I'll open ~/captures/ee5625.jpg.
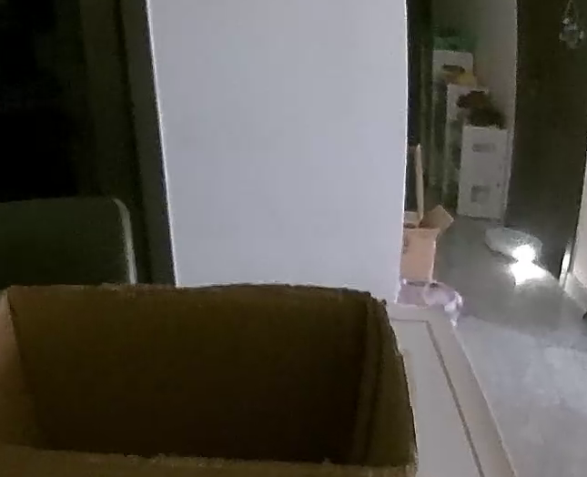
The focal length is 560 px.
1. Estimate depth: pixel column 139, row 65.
1.27 metres
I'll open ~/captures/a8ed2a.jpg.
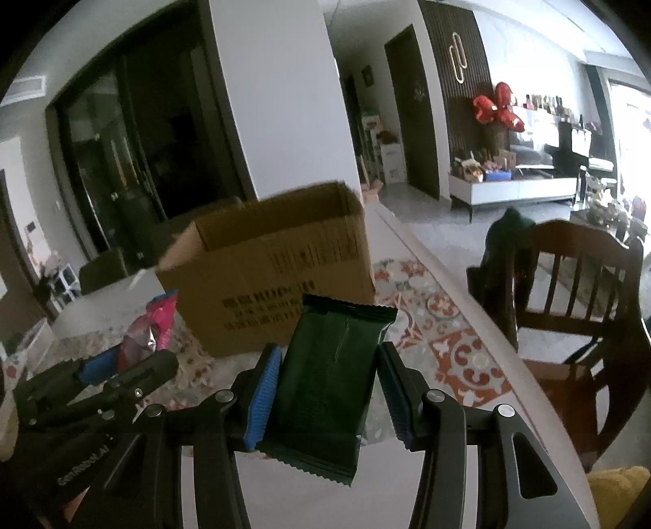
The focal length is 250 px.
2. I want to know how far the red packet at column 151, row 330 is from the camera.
0.12 metres
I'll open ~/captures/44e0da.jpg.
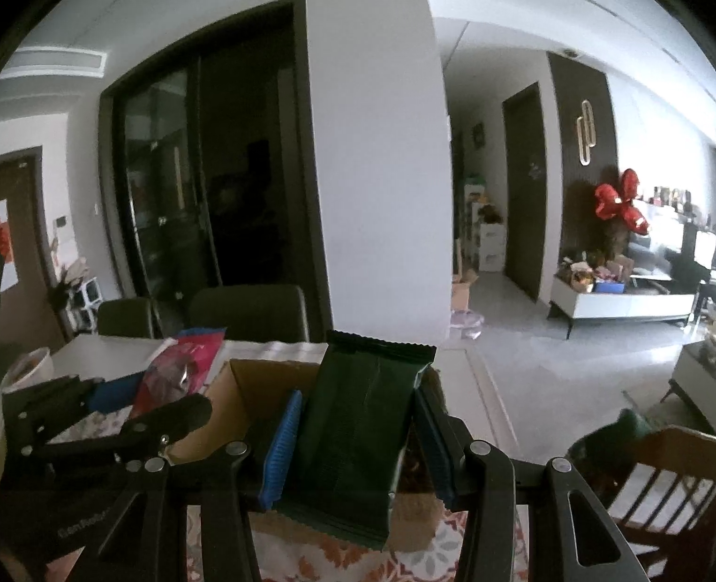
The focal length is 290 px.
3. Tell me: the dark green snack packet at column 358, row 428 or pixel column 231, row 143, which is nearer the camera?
The dark green snack packet at column 358, row 428
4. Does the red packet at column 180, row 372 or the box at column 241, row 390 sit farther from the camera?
The box
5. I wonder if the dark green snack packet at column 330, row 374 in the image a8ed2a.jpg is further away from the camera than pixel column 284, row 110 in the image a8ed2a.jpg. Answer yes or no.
No
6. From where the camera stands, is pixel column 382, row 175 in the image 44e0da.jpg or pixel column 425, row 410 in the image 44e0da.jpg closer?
Pixel column 425, row 410 in the image 44e0da.jpg
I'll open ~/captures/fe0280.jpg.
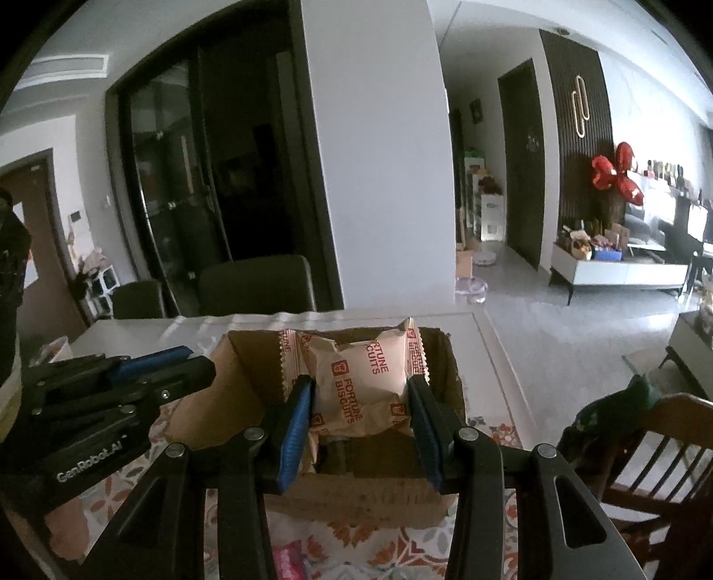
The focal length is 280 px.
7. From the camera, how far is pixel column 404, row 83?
0.89 metres
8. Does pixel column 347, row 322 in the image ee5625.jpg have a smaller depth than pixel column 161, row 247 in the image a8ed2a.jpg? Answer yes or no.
Yes
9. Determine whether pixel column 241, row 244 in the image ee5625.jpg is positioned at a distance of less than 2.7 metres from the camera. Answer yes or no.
Yes
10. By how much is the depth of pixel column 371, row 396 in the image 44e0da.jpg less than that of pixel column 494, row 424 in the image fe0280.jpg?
0.19 metres
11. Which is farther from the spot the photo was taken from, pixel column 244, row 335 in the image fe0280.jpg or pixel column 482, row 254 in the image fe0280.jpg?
Pixel column 482, row 254 in the image fe0280.jpg
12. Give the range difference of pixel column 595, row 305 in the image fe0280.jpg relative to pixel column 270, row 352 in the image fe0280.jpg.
1.37 metres
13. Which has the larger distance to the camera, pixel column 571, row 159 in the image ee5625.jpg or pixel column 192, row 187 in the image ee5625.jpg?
Pixel column 571, row 159 in the image ee5625.jpg
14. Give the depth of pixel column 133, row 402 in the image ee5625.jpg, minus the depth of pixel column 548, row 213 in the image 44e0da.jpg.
-1.67 metres
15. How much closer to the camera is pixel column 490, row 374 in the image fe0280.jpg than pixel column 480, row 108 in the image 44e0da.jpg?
2.70 metres
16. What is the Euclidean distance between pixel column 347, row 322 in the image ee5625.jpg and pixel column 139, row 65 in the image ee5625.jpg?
1.13 metres
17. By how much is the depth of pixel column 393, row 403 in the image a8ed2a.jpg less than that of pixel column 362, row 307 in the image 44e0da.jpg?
1.34 metres
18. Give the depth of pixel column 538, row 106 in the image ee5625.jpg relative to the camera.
2.94 metres
